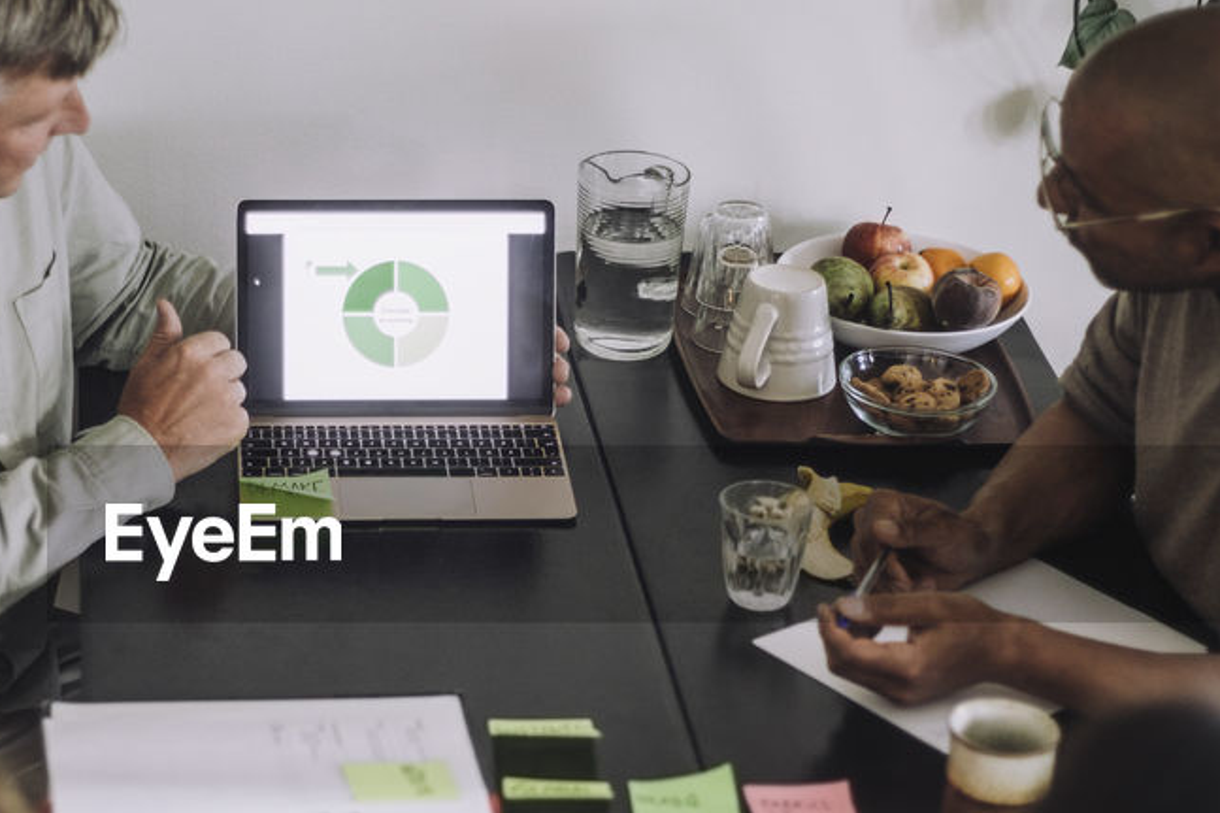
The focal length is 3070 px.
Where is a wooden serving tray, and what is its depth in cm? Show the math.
Location: (834, 406)
Opposite edges: (694, 400), (1032, 415)
Span in pixels = √((1032 − 694)² + (415 − 400)²) = 338 px
True span ≈ 29.3 cm
Distance from the camera = focal length × true span ÷ span in pixels = 3070 × 29.3 ÷ 338 = 266.1 cm
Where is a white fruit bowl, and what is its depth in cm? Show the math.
Location: (911, 338)
Opposite edges: (779, 263), (1011, 329)
Span in pixels = √((1011 − 779)² + (329 − 263)²) = 241 px
True span ≈ 21.7 cm
Distance from the camera = focal length × true span ÷ span in pixels = 3070 × 21.7 ÷ 241 = 276.4 cm
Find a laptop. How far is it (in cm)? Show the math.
Location: (406, 355)
Opposite edges: (259, 200), (560, 519)
Span in pixels = √((560 − 259)² + (519 − 200)²) = 439 px
True span ≈ 37.3 cm
Distance from the camera = focal length × true span ÷ span in pixels = 3070 × 37.3 ÷ 439 = 260.8 cm
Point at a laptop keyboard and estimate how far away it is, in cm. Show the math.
Location: (406, 449)
Opposite edges: (244, 449), (560, 451)
Span in pixels = √((560 − 244)² + (451 − 449)²) = 316 px
True span ≈ 26.5 cm
Distance from the camera = focal length × true span ÷ span in pixels = 3070 × 26.5 ÷ 316 = 257.5 cm
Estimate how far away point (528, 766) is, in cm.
218.7
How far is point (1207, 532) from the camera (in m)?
2.442
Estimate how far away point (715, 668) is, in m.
2.306
